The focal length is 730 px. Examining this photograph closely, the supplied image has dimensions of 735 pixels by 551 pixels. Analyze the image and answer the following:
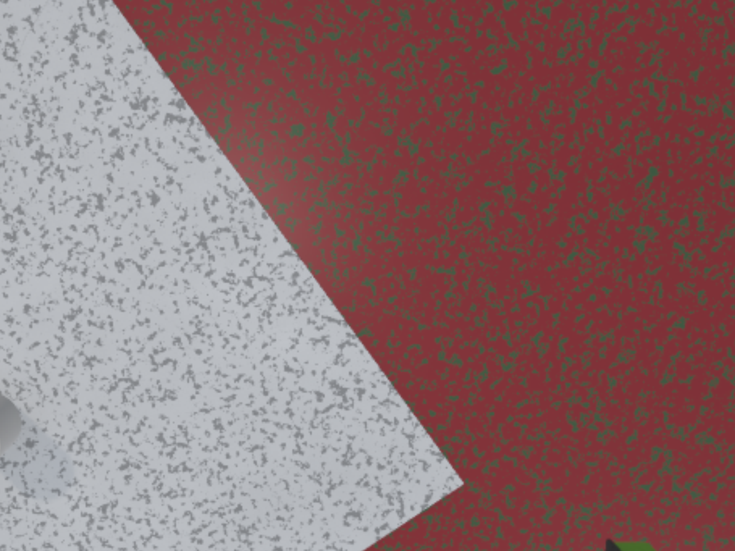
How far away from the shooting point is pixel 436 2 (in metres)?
0.27

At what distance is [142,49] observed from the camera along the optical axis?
26.2 centimetres

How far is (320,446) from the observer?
11.49 inches

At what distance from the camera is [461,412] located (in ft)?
0.98

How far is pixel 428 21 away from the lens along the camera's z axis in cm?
27.5

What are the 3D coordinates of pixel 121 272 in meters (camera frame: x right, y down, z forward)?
(-0.094, -0.001, 0.272)

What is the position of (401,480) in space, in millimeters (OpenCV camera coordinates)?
(14, 84, 298)

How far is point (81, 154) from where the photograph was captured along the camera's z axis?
0.26 metres

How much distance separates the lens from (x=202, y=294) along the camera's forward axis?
0.28 metres

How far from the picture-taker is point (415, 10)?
27.4 cm

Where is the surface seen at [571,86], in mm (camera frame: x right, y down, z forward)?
(74, -69, 285)

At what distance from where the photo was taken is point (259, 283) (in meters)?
0.28
